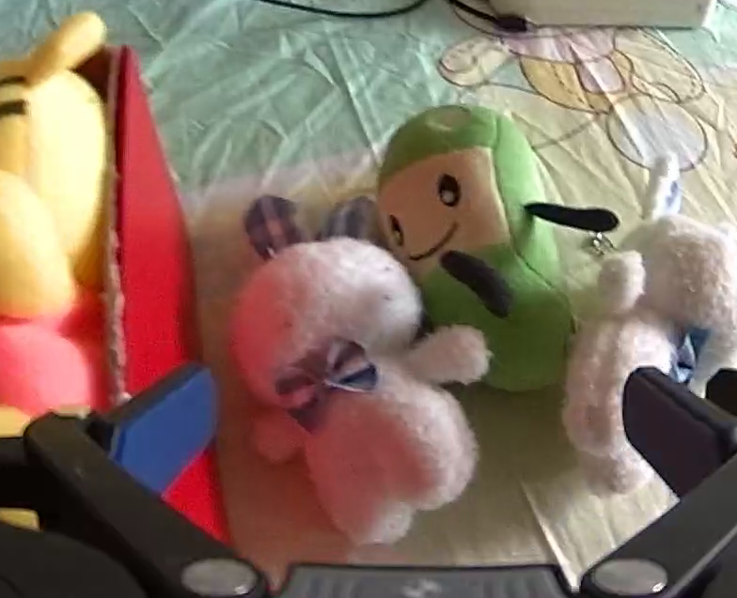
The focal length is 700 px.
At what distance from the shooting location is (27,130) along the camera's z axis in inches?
7.47

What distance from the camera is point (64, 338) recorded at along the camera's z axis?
0.188 meters

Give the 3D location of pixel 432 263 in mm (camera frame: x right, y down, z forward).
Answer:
(27, -15, 291)

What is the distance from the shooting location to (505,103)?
410 mm

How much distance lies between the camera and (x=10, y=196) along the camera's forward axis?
0.595 feet

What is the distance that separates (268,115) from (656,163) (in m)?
0.234

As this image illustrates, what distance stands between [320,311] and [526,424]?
113 millimetres

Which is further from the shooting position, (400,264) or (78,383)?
(400,264)

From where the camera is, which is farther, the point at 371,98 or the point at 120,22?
the point at 120,22

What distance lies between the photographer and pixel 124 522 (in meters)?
0.075

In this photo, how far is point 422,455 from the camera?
9.91 inches

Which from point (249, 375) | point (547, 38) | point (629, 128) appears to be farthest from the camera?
point (547, 38)

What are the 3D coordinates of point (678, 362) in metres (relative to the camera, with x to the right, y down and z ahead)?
(0.124, 0.028, 0.263)

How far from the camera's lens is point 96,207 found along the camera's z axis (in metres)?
0.207

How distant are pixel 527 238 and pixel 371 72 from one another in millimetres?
194

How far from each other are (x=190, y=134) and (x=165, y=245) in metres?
0.140

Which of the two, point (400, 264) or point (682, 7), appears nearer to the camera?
point (400, 264)

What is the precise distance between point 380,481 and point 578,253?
0.165 metres

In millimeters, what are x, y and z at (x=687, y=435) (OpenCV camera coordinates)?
(51, 24, 105)

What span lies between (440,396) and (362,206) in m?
0.120

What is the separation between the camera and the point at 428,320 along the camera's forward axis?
28.6 centimetres

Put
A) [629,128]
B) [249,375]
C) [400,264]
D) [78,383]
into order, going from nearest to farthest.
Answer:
[78,383] → [249,375] → [400,264] → [629,128]

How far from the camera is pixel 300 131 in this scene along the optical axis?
40.0 cm
